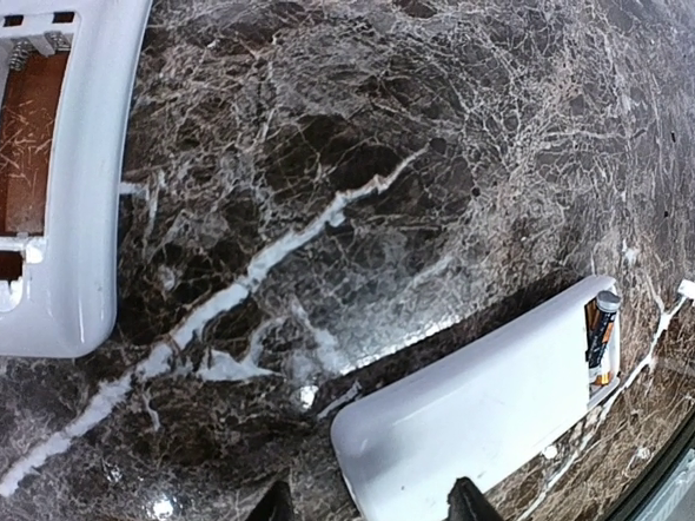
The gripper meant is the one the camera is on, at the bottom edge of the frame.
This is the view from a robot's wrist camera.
For the fingertips to be even with the seated battery at (602, 340), the arm must advance 6 centimetres.
The sideways and vertical offset from the gripper's axis to the seated battery at (602, 340) is 9 centimetres right and 1 centimetre up.
